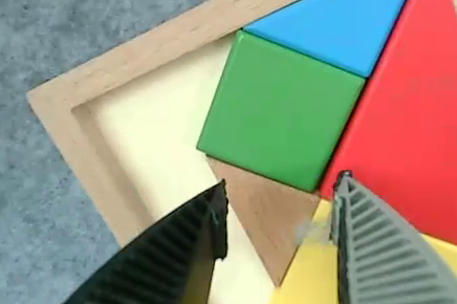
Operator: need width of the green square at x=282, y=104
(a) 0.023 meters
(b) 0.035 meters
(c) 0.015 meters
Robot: (b) 0.035 meters
